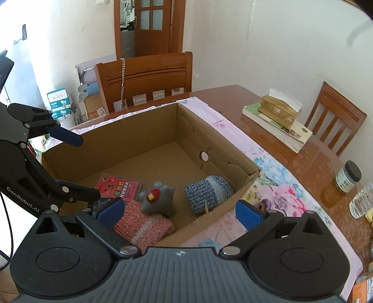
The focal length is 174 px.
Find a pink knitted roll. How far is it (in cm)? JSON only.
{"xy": [142, 225], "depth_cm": 24.0}
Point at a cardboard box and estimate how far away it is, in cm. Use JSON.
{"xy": [139, 125], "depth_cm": 32.5}
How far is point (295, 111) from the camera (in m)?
0.447
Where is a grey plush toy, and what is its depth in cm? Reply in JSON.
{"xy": [158, 198], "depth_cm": 23.9}
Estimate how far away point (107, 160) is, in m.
0.334
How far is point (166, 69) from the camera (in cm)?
62.4
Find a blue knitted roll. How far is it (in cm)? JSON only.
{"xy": [208, 194], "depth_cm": 28.5}
